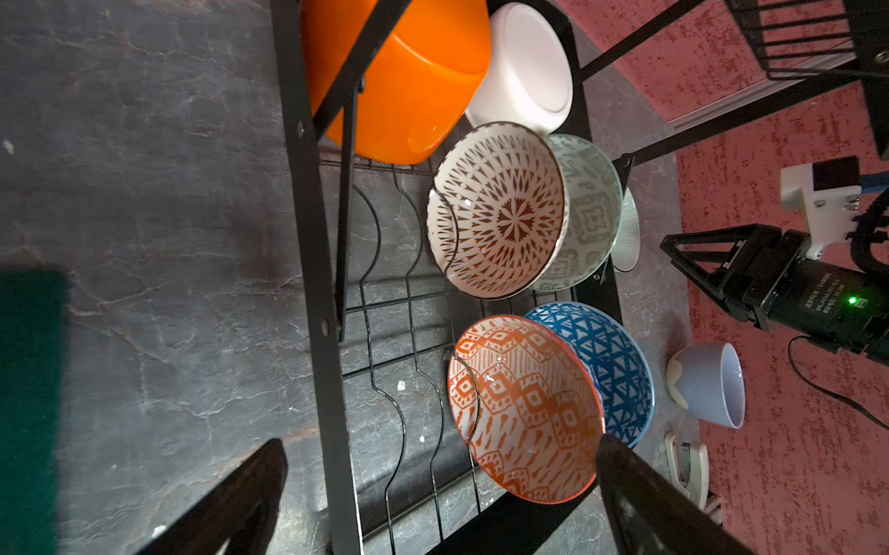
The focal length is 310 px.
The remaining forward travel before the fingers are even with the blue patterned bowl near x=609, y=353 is 12.2 centimeters.
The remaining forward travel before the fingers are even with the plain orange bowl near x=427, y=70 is 12.6 centimeters.
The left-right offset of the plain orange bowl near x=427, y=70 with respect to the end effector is 0.4 centimeters to the left.
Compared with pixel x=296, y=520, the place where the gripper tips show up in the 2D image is higher.
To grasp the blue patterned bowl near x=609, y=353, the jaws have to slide right.
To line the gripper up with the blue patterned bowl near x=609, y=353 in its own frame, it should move 12.9 centimeters to the right and 6.6 centimeters down.
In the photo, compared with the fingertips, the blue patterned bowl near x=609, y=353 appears higher.
